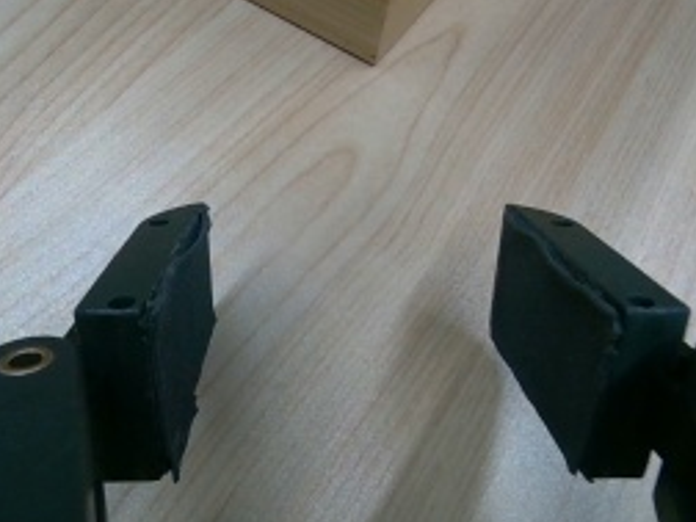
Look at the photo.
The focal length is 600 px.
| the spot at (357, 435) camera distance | 10 cm |
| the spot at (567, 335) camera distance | 8 cm |
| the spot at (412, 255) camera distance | 12 cm |
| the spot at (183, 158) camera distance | 12 cm |
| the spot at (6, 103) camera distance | 12 cm |
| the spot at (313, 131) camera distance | 13 cm |
